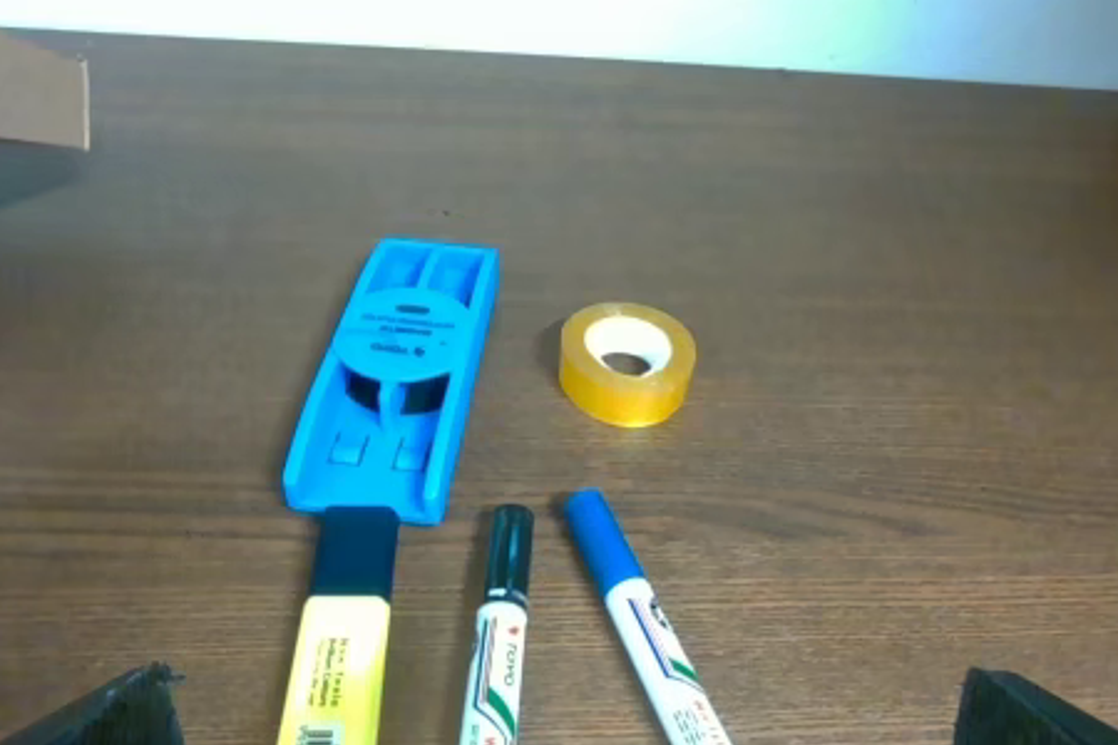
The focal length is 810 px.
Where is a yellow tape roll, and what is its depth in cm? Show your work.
Position in the image: (629, 396)
Opposite edges: (562, 365), (694, 365)
Size in pixels = 694 − 562 = 132 px
Real size ≈ 5.2 cm
Depth = focal length × real size ÷ size in pixels = 810 × 5.2 ÷ 132 = 31.9 cm
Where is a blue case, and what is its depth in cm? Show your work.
Position in the image: (376, 443)
Opposite edges: (325, 362), (470, 397)
Size in pixels = √((470 − 325)² + (397 − 362)²) = 149 px
Real size ≈ 5.5 cm
Depth = focal length × real size ÷ size in pixels = 810 × 5.5 ÷ 149 = 29.9 cm
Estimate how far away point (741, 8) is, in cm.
56.8
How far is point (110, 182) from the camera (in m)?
0.407
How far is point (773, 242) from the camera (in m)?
0.425
